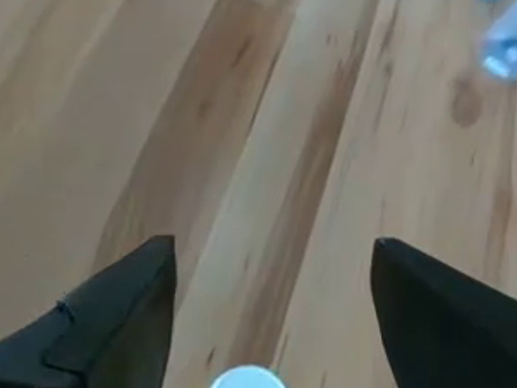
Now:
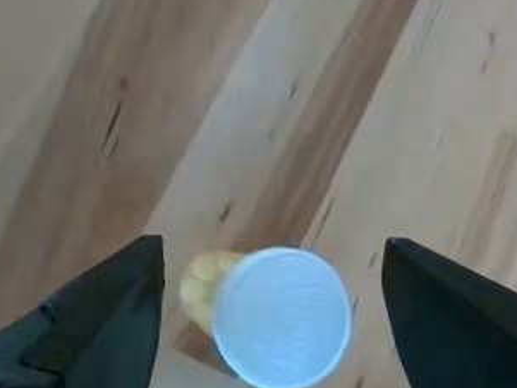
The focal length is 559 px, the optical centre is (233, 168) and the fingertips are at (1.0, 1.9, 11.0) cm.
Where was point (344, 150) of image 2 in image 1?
[290, 295]
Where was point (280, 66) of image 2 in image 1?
[235, 245]
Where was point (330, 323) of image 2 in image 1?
out of view
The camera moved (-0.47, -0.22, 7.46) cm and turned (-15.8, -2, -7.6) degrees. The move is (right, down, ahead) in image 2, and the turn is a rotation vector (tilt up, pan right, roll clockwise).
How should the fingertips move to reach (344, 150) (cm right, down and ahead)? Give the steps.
Same point in image 1: (290, 295)
Lens distortion: small
Corrected for the turn = (290, 295) rotated by (15.8, 2, 7.6) degrees = (301, 147)
Parallax in x = 301 - 344 = -43 px
Pixels from centre = 301 - 233 = 68 px
Depth = (focal length × move right - pixels from centre × move ahead) / parallax = (559 × (-0.47) - 68 × 7.46) / (-43) = (-262.73 - 507.28) / (-43) = -770.01 / (-43) = 17.9 cm
Right of the camera = (x - centre x) × depth / focal length = (344 - 233) × 17.9 / 559 = 3.6 cm
Down from the camera = (y - centre y) × depth / focal length = (150 - 168) × 17.9 / 559 = -0.6 cm
From the fingertips = (right, down, depth) - fingertips = (3.6, -0.6, 17.9) - (1.0, 1.9, 11.0) = (2.6, -2.5, 6.9) cm
Between the fingers? no
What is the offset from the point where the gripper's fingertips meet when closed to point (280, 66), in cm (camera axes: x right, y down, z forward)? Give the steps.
Same point in image 1: (235, 245)
Lens distortion: small
Corrected for the turn = (235, 245) rotated by (15.8, 2, 7.6) degrees = (255, 91)
Parallax in x = 255 - 280 = -25 px
Pixels from centre = 255 - 233 = 22 px
Depth = (focal length × move right - pixels from centre × move ahead) / parallax = (559 × (-0.47) - 22 × 7.46) / (-25) = (-262.73 - 164.12) / (-25) = -426.85 / (-25) = 17.1 cm
Right of the camera = (x - centre x) × depth / focal length = (280 - 233) × 17.1 / 559 = 1.4 cm
Down from the camera = (y - centre y) × depth / focal length = (66 - 168) × 17.1 / 559 = -3.1 cm
From the fingertips = (right, down, depth) - fingertips = (1.4, -3.1, 17.1) - (1.0, 1.9, 11.0) = (0.4, -5.0, 6.1) cm
Between the fingers? no
